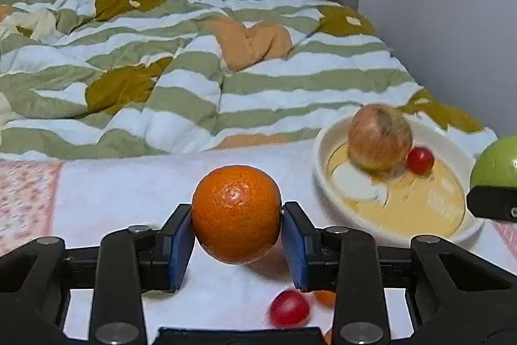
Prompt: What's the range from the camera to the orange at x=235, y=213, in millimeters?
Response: Looks like 134 millimeters.

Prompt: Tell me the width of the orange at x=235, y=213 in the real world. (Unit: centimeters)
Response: About 3.1 centimeters.

